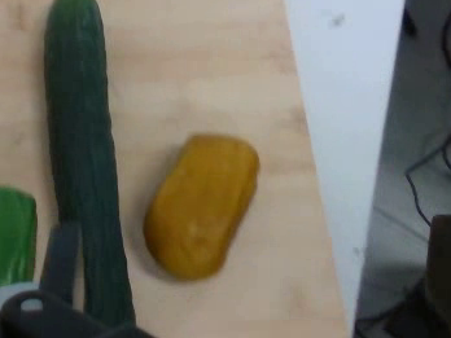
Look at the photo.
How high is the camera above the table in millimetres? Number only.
475
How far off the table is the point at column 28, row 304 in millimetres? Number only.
338
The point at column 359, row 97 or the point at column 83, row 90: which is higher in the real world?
point at column 83, row 90
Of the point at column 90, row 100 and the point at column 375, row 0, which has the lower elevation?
point at column 375, row 0
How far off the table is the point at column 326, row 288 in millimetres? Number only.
18
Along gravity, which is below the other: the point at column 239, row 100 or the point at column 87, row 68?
point at column 239, row 100
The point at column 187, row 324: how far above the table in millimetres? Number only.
16
